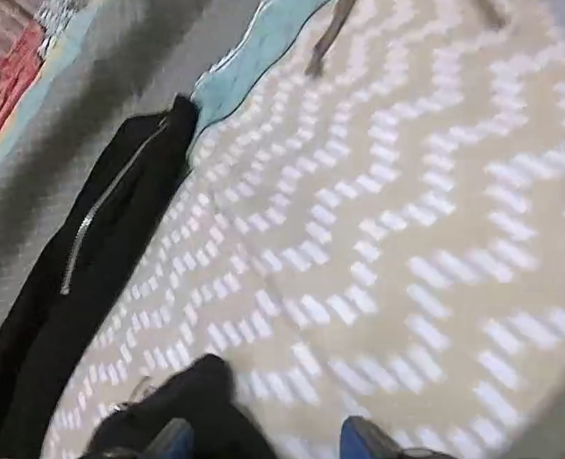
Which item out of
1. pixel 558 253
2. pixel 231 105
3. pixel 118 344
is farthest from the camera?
pixel 231 105

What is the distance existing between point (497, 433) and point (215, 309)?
13.7 centimetres

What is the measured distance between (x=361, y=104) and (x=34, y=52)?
0.817 metres

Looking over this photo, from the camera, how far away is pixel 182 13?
466 mm

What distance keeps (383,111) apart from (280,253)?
0.072m

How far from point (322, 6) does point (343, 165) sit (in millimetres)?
155

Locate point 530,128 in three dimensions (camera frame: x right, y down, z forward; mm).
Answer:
(78, -34, 153)

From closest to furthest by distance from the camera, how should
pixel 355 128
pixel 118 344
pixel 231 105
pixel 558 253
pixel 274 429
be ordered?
1. pixel 558 253
2. pixel 274 429
3. pixel 355 128
4. pixel 118 344
5. pixel 231 105

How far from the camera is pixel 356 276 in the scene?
0.560ft

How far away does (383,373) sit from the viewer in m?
0.142

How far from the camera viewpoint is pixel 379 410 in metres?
0.135

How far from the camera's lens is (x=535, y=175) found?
14.3cm

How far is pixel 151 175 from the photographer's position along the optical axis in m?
0.322

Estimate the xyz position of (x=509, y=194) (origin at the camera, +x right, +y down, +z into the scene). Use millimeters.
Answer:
(67, -12, 145)

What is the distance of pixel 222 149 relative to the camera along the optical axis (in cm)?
30.0

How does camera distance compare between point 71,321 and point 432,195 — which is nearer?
point 432,195

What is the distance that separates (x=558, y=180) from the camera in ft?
0.445

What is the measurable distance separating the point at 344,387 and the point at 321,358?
0.015 metres

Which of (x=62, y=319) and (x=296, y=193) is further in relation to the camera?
(x=62, y=319)

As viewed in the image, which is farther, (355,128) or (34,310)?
(34,310)

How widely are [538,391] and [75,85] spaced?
474 millimetres

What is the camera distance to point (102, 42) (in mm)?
464

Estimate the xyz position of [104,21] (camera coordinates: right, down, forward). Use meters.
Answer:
(-0.170, -0.209, 0.467)
